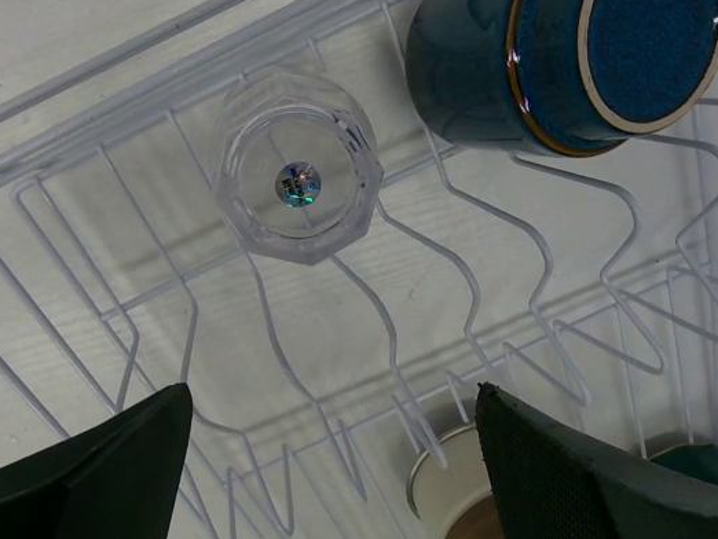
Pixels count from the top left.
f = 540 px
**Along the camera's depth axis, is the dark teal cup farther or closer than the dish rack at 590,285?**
Closer.

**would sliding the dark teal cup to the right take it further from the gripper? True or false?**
True.

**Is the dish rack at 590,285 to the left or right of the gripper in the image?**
Right.

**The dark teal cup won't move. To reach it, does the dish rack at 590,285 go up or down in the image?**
Up.

